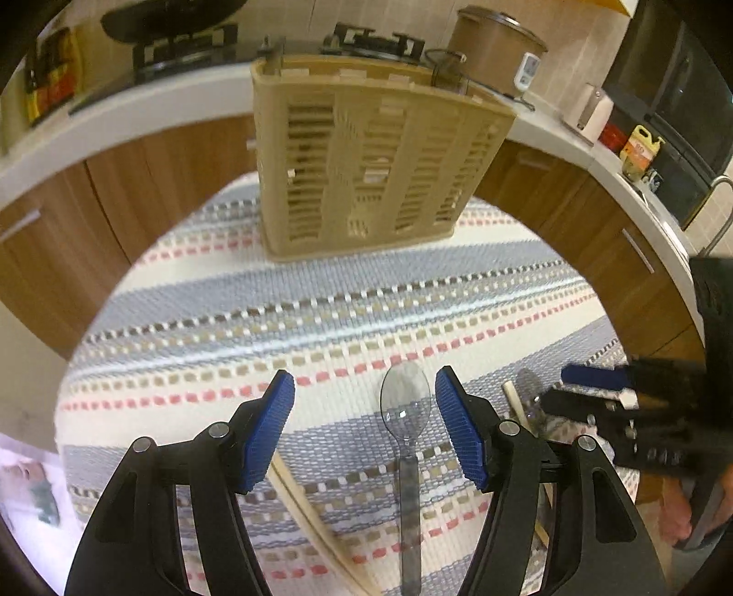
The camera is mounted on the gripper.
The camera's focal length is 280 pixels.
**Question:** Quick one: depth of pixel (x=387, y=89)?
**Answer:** about 116 mm

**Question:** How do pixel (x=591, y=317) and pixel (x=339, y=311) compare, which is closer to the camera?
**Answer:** pixel (x=339, y=311)

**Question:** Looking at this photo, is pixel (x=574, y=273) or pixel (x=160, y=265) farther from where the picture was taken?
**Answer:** pixel (x=574, y=273)

